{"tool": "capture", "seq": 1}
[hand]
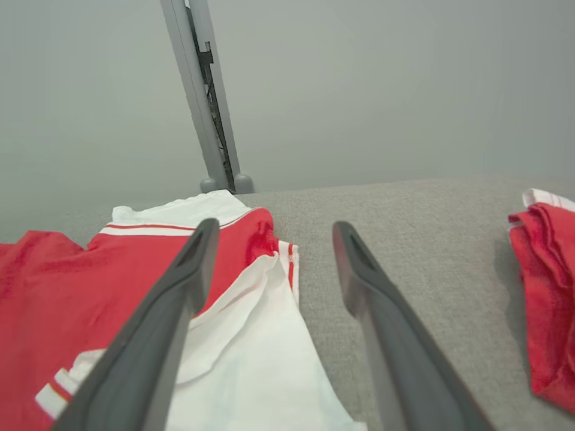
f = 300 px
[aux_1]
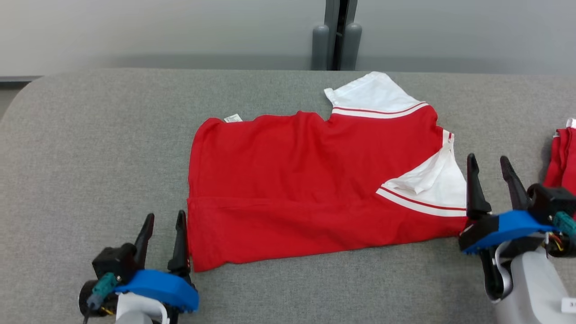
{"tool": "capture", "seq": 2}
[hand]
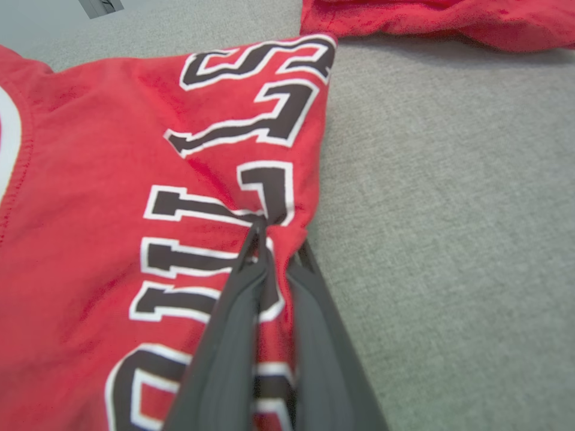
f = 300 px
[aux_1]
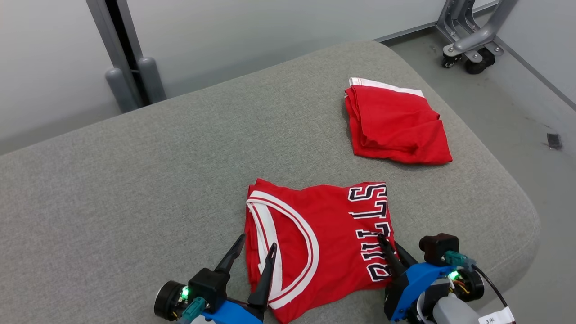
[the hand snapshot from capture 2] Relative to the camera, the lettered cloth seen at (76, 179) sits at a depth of twelve centimetres.
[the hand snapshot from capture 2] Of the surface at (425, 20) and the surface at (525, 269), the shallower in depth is the surface at (525, 269).
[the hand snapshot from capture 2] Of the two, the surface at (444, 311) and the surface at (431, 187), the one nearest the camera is the surface at (444, 311).
